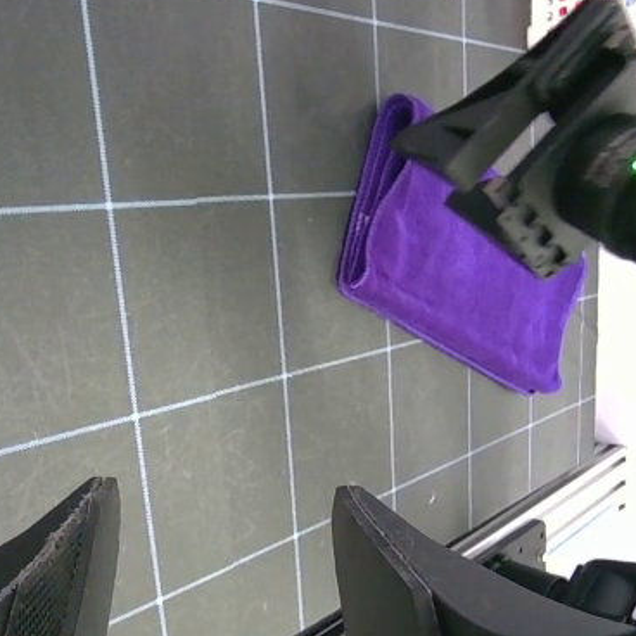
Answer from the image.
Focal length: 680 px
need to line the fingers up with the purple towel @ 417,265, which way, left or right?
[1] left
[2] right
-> [2] right
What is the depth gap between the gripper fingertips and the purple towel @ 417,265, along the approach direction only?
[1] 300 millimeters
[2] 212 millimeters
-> [1] 300 millimeters
